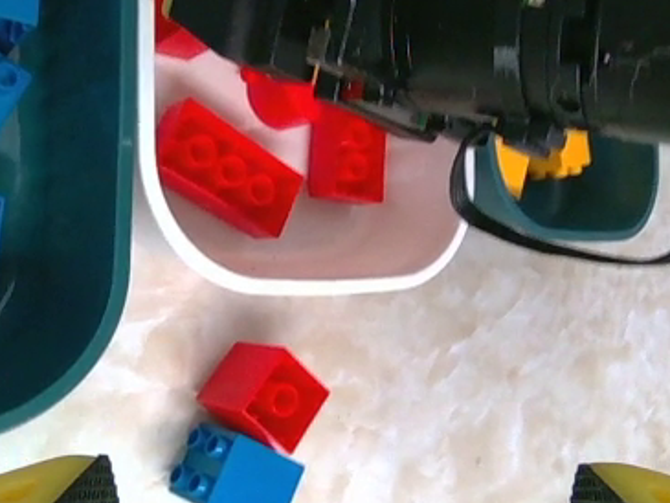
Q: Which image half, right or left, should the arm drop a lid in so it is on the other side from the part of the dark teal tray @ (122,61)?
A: right
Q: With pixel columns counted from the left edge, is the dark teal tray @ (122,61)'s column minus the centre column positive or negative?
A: negative
